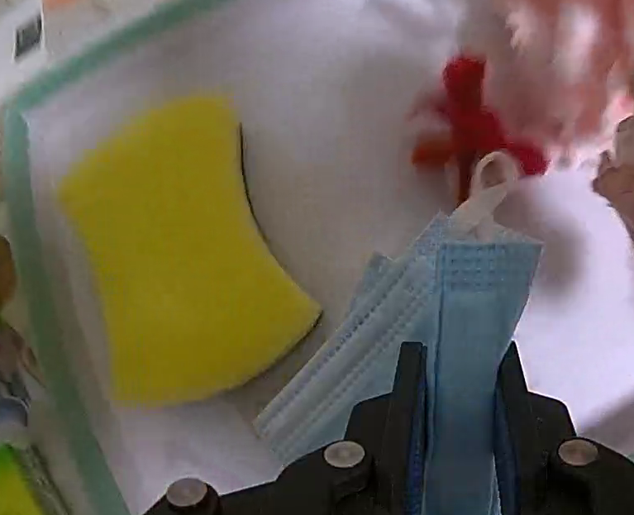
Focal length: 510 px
the surface at [267, 282] camera depth: 156 millimetres
nearer item, the surface at [311, 11] vs the surface at [145, 188]: The surface at [145, 188]
Euclidean distance the surface at [145, 188] to the surface at [120, 450]: 102 millimetres
depth at the surface at [362, 164]: 189 millimetres
depth reading for the surface at [131, 311]: 160 millimetres
